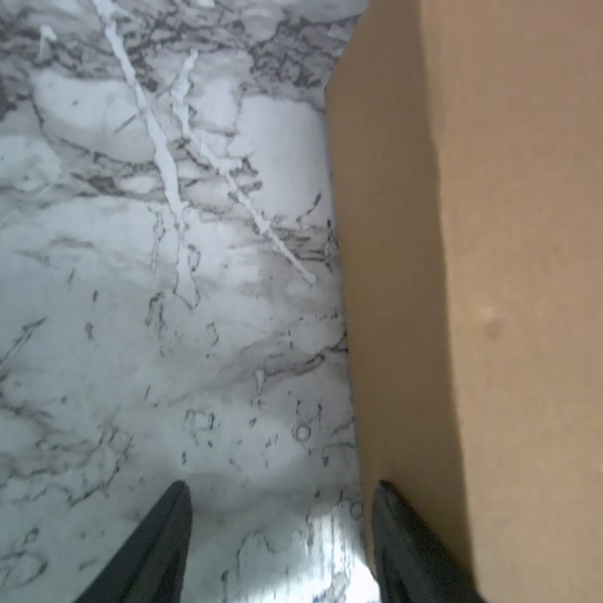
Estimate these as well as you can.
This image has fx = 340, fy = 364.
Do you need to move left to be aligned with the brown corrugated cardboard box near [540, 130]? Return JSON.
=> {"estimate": false}
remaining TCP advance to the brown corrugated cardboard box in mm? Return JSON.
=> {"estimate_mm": 16}
